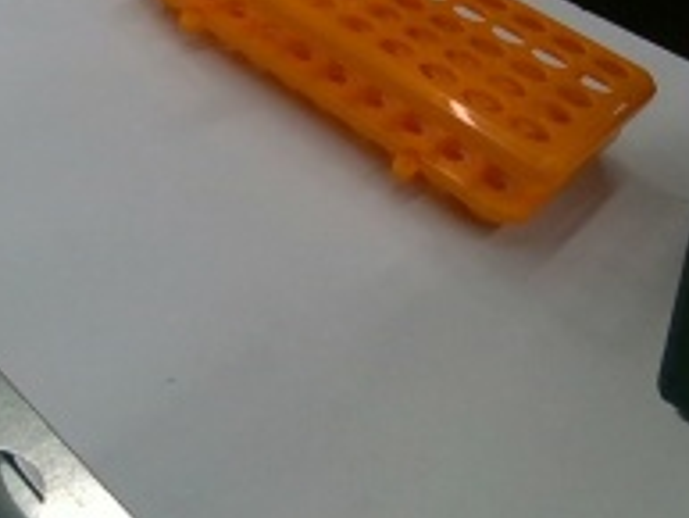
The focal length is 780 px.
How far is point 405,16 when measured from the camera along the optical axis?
372 millimetres

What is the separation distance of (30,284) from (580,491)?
198mm

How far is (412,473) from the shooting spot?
0.26 m

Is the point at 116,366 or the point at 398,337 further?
the point at 398,337

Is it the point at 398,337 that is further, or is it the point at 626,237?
the point at 626,237

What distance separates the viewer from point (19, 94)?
32.8cm

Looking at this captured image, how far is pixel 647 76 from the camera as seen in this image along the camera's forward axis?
1.286 feet

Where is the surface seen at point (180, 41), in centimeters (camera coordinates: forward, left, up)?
(39.4, 8.6, 11.4)

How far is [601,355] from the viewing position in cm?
32.2

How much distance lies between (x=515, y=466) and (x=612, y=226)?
15.6 centimetres

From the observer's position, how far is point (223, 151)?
1.120 ft

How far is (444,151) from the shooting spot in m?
0.35

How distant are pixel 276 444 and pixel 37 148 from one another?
0.530ft

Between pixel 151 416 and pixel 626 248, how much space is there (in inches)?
9.30

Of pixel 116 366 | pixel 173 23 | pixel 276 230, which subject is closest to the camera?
pixel 116 366

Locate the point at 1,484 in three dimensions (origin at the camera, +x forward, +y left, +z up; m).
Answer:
(0.137, 0.064, -0.042)

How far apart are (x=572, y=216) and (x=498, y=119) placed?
3.10 inches

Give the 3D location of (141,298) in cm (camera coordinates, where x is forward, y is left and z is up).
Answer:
(27.1, 7.3, -1.4)

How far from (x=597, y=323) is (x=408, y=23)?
15.6 centimetres

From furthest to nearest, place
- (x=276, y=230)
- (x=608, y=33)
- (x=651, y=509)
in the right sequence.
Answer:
1. (x=608, y=33)
2. (x=276, y=230)
3. (x=651, y=509)

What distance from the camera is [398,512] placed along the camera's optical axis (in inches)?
9.69

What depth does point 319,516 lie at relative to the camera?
236mm

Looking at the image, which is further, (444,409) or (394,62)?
(394,62)
